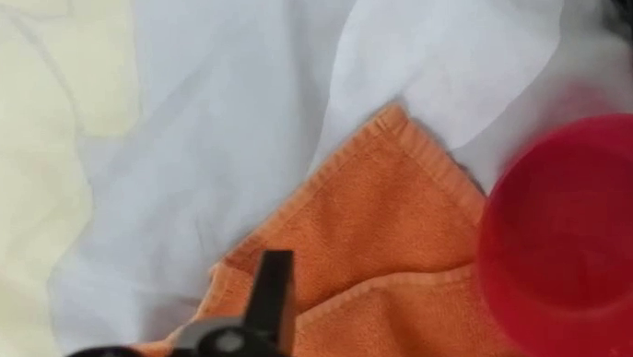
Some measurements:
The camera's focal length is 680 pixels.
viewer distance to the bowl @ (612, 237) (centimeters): 33
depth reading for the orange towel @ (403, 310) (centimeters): 34
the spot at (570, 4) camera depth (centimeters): 31
